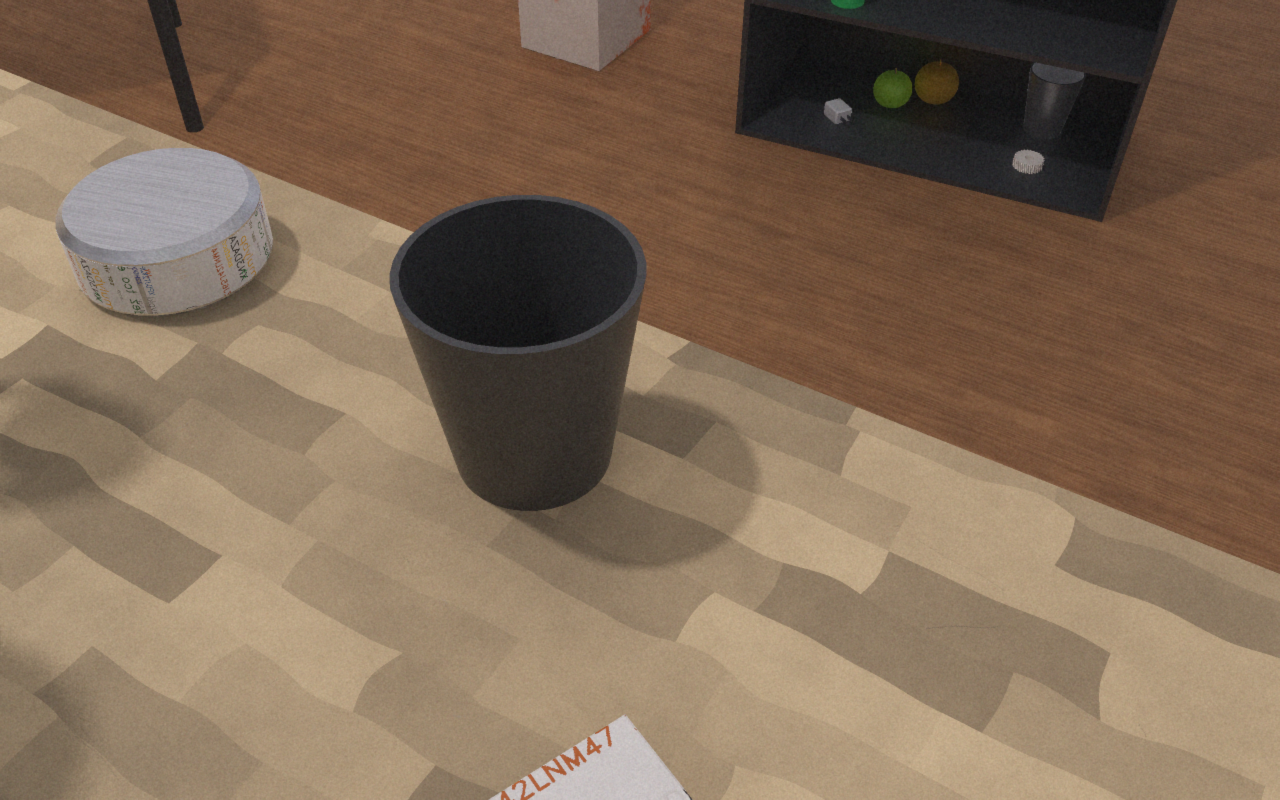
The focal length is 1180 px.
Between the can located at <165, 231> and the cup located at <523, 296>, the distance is 0.165 metres.
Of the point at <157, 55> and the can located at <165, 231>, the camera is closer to the can located at <165, 231>.
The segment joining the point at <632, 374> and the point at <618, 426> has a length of 0.030 metres.
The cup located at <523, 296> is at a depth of 0.441 metres.
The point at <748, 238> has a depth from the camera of 1.727 metres.
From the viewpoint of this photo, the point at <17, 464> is 0.446 metres away.
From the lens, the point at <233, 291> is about 0.512 metres away.
